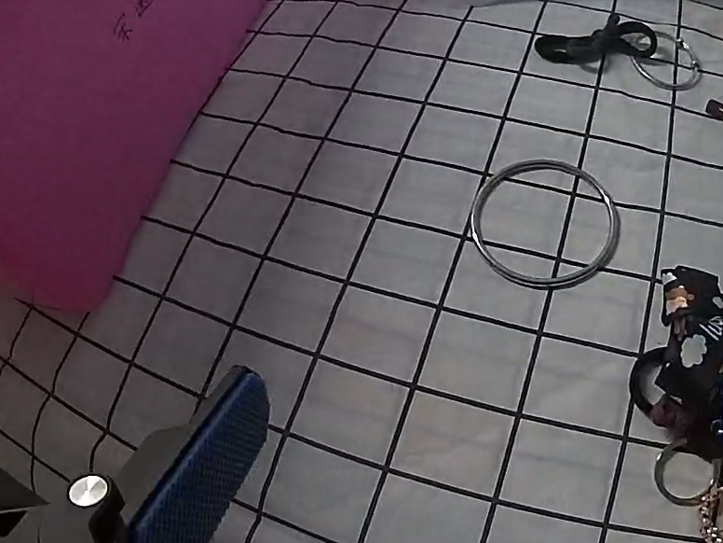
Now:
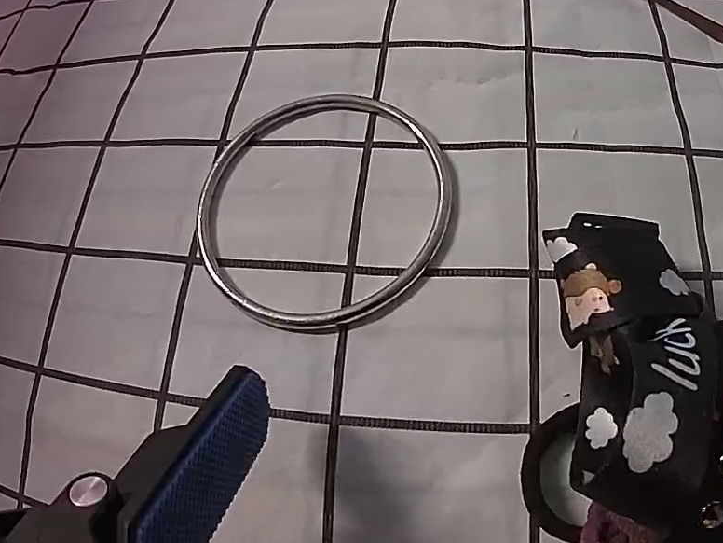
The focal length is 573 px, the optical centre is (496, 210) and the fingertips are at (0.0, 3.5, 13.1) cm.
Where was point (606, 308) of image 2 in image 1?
[685, 305]
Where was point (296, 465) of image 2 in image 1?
[513, 353]
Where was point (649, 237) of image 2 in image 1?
[712, 282]
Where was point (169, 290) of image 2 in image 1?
[447, 251]
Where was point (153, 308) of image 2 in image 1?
[435, 259]
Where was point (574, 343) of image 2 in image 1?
[666, 324]
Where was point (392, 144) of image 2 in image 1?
[587, 196]
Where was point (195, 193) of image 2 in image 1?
[468, 201]
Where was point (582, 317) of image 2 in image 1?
[672, 309]
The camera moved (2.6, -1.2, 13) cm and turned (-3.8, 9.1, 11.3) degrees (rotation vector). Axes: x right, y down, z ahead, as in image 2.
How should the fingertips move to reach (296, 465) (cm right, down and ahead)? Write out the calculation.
In image 1: (513, 353)
Lens distortion: too large to triangulate
Estimated depth ≈ 11.7 cm
Right of the camera ≈ -4.6 cm
Down from the camera ≈ 5.9 cm
From the fingertips = (right, down, depth) - fingertips = (-4.6, 5.9, 11.7) - (0.0, 3.5, 13.1) = (-4.6, 2.4, -1.4) cm
If I closed now, would that point be between the fingertips? no
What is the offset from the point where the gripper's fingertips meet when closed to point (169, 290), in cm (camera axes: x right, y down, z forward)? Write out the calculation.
In image 1: (447, 251)
Lens distortion: too large to triangulate
Estimated depth ≈ 13.5 cm
Right of the camera ≈ -8.8 cm
Down from the camera ≈ 2.2 cm
From the fingertips = (right, down, depth) - fingertips = (-8.8, 2.2, 13.5) - (0.0, 3.5, 13.1) = (-8.8, -1.3, 0.4) cm
If I closed now, would that point be between the fingertips? no
